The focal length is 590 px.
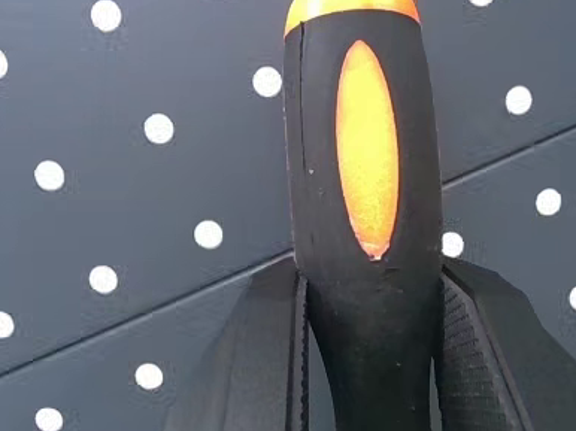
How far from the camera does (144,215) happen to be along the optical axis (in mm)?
133

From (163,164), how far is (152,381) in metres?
0.050

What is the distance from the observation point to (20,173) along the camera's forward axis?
0.432 ft

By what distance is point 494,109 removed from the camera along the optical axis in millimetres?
131

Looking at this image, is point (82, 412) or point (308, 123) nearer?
point (308, 123)

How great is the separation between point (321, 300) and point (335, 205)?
14 mm

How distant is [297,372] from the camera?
0.066m

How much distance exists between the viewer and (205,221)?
0.133 metres

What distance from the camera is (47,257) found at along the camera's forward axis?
13.4 centimetres

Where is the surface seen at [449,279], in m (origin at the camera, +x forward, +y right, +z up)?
(0.087, 0.024, -0.010)

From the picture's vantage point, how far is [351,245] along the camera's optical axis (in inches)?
3.27

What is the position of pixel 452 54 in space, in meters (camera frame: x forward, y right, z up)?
(0.129, 0.037, 0.036)

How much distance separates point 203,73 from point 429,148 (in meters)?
0.062

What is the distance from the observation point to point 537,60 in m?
0.129

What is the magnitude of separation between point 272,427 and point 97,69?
0.095 meters

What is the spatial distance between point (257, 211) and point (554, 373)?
3.16 inches

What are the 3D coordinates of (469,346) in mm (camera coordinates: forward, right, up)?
(74, 23, -17)

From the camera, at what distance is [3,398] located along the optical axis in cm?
13.8

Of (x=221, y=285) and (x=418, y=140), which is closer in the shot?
(x=418, y=140)

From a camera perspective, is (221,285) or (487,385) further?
(221,285)

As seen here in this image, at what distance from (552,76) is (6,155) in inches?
4.81
